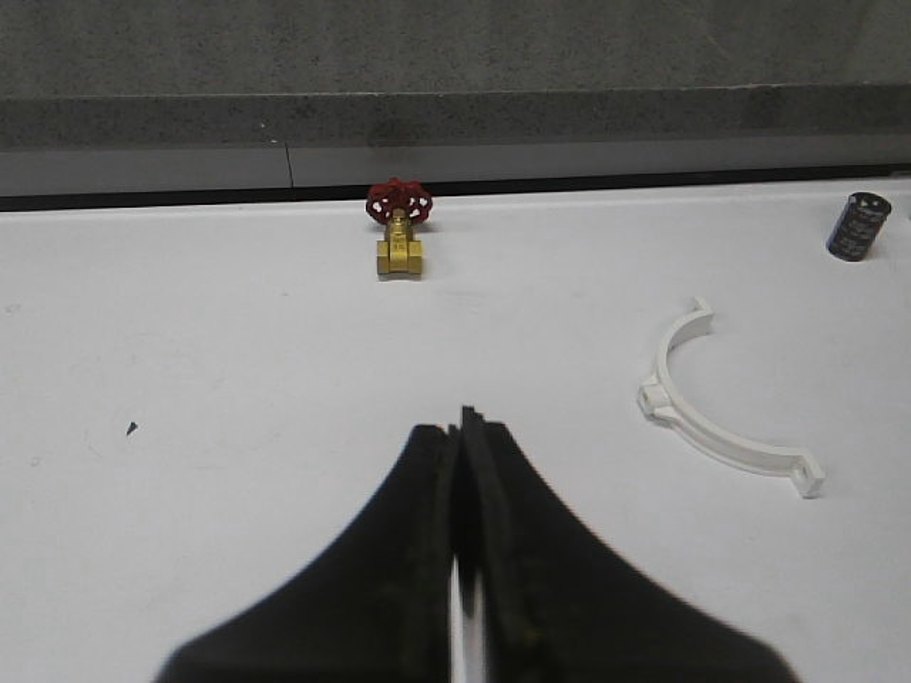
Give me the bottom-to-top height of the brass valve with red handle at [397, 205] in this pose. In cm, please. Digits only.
4.1
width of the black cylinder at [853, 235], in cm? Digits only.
2.8
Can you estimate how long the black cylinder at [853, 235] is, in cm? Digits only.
5.2
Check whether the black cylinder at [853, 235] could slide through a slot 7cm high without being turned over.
Yes.
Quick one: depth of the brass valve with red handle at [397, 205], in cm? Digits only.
54.2
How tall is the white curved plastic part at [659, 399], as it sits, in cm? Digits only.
1.6
